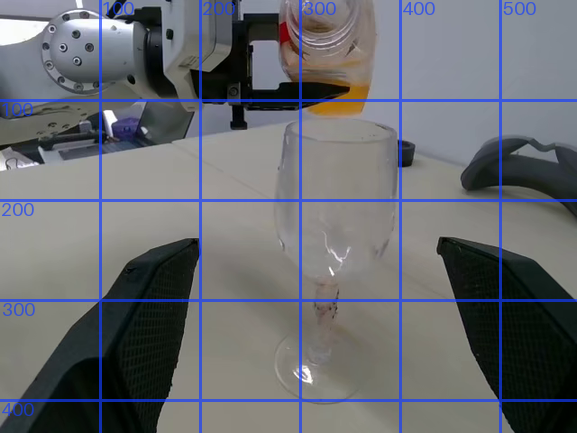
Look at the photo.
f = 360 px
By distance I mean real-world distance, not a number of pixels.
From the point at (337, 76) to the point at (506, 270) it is 18.0cm.
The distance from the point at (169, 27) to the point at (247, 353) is 22.0cm.
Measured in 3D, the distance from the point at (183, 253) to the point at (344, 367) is 20.9cm.
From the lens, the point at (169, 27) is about 19.1cm away.
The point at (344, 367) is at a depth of 25.7cm.
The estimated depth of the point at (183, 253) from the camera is 9.1cm.
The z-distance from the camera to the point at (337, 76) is 22.4cm.
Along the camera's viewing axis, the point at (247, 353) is 26.4cm out.
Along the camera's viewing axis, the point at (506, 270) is 7.4cm out.
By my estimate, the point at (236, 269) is 35.5cm from the camera.
